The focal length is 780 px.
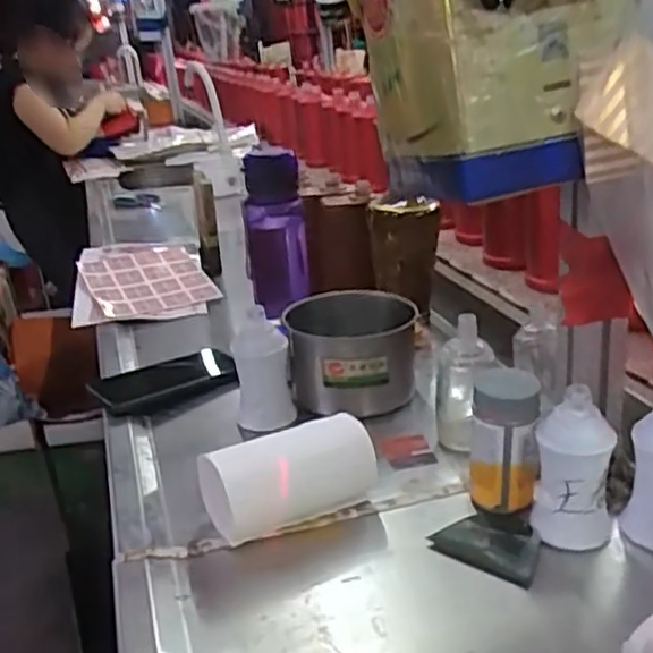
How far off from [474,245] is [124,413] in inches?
25.29

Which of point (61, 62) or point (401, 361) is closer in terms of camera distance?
point (401, 361)

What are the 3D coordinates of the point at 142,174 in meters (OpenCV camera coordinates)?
(-0.523, -0.433, 2.270)

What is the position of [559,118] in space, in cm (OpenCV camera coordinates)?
(14.4, -12.9, 48.4)

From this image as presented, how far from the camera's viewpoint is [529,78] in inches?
18.68

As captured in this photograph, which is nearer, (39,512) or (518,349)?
(518,349)

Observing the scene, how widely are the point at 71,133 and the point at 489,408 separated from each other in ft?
6.871

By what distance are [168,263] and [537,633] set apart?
0.809 m

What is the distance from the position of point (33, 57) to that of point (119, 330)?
160.0 centimetres

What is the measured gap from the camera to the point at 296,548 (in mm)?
614

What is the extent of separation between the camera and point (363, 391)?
2.559 ft

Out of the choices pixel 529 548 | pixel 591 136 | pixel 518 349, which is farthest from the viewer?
pixel 518 349

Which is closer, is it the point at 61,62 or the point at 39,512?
the point at 39,512

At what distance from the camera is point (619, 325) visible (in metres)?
0.608

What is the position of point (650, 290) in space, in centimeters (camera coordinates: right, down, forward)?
(20.9, -2.3, 50.0)

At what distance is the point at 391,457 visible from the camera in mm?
732

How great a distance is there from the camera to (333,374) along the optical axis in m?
0.771

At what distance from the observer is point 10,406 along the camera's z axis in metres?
1.379

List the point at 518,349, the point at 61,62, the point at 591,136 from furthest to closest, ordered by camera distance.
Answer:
the point at 61,62, the point at 518,349, the point at 591,136

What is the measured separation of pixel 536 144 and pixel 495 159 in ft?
0.087

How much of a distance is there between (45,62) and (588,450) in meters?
2.221

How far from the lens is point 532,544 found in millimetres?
574

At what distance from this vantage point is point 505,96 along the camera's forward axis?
0.470 meters
